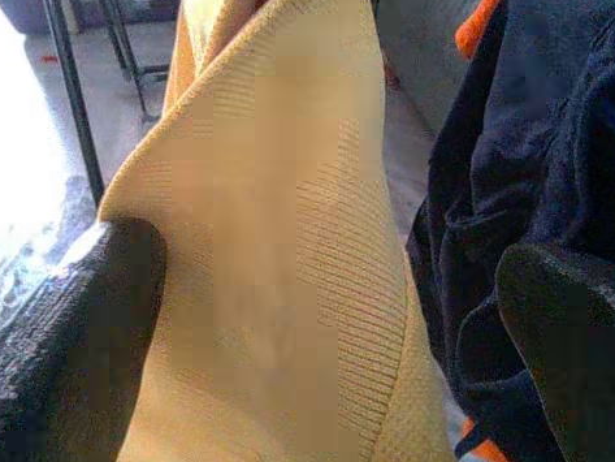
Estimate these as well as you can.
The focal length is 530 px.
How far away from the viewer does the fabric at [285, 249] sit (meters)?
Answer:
Maybe 0.093 meters.
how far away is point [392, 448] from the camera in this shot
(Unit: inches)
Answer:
The depth is 3.2 inches.
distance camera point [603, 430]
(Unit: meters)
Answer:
Roughly 0.074 meters.
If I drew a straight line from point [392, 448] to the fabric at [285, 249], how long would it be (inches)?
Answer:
Close to 1.4 inches.
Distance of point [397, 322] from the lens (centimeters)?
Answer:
Point [397, 322] sits about 8.7 centimeters away.
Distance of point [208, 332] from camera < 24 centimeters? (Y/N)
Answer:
Y
